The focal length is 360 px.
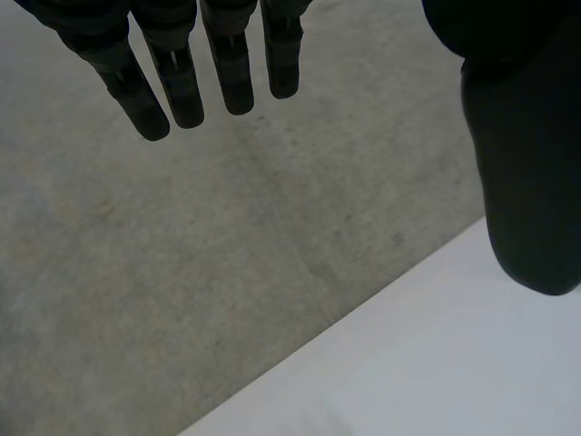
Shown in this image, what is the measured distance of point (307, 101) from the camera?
709 mm

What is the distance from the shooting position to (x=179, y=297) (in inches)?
25.13

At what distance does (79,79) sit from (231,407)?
621 mm

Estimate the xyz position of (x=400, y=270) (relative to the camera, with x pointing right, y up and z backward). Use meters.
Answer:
(0.233, -0.105, -0.759)

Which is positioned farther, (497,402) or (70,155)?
(70,155)

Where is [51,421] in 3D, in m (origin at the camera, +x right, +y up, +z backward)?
(-0.395, -0.331, -0.582)

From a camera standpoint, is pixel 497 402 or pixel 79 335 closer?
pixel 497 402

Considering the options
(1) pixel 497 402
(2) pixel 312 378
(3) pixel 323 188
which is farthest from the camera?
(3) pixel 323 188

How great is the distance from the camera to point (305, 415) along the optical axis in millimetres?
489

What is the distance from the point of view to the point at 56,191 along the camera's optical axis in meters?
0.59

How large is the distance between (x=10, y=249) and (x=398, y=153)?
736mm

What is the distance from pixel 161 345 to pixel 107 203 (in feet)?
0.87

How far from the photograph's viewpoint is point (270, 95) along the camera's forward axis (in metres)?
0.69

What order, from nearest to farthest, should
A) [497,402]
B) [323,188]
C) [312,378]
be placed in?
1. [497,402]
2. [312,378]
3. [323,188]

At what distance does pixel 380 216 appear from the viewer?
0.75 m

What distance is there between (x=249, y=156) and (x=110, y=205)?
0.850ft

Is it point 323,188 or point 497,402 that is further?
point 323,188

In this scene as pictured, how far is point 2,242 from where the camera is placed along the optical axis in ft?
1.86

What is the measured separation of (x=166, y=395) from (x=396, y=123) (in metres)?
0.70

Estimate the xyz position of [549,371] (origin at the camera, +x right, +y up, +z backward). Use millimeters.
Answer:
(266, -155, -363)

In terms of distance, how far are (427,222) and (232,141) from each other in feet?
1.47

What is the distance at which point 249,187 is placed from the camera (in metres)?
0.68

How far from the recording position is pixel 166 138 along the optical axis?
0.64 m
